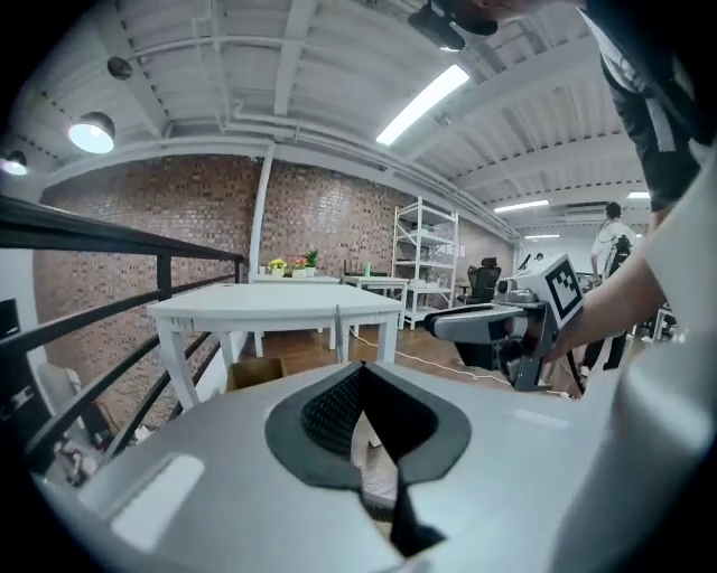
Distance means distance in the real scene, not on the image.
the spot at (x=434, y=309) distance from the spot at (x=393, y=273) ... 3.5 ft.
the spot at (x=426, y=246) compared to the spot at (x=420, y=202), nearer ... The spot at (x=420, y=202).
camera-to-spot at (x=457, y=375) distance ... 4.0 ft.
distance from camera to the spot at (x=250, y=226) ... 6.1 ft.
